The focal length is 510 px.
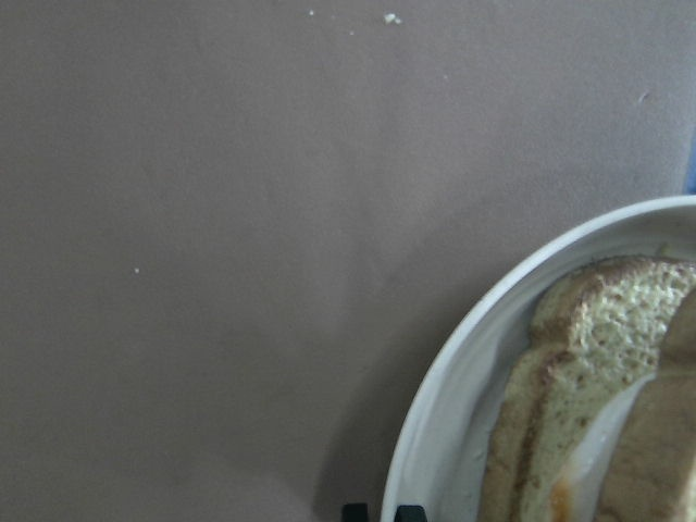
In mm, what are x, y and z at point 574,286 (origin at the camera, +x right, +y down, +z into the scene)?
(66, 7, 148)

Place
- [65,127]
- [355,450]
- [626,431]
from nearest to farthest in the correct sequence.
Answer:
[626,431], [65,127], [355,450]

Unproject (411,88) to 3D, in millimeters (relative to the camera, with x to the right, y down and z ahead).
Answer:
(20, -56, 160)

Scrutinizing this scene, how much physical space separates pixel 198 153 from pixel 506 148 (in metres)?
0.098

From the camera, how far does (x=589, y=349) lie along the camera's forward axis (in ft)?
0.466

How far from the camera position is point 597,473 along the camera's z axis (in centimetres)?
12.2

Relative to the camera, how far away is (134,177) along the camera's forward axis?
14.6 centimetres

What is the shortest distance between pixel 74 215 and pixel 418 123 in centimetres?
10.6

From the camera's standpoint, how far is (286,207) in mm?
154

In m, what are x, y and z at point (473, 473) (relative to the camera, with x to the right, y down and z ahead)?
(0.039, 0.066, 0.158)

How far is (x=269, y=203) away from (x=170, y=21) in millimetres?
59

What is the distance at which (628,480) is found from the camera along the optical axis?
0.114 m

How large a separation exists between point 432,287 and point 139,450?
10.2cm

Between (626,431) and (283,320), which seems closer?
(626,431)

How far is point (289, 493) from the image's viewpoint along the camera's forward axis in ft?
0.520

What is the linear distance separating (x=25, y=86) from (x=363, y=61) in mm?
97

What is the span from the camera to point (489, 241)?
0.168m

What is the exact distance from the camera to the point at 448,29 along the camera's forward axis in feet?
0.531

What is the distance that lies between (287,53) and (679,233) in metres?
0.139

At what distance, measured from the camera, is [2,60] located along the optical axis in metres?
0.138

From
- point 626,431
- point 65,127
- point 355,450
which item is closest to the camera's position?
point 626,431

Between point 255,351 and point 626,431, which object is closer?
point 626,431
